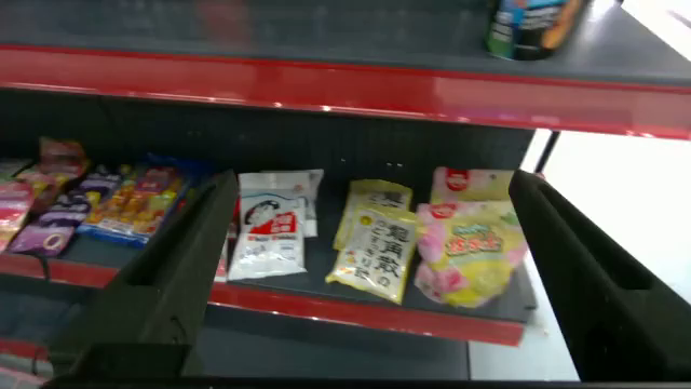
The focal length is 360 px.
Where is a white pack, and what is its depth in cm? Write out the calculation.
Pixel: (270, 247)
Edge pixels: (240, 224), (304, 227)
Apparent span = √((304 − 240)² + (227 − 224)²) = 64 px
Real span ≈ 12.1 cm
Depth = focal length × real span / apparent span = 360 × 12.1 / 64 = 68.1 cm
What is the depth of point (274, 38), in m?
0.34
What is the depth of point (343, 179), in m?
0.81
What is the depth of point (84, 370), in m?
0.06
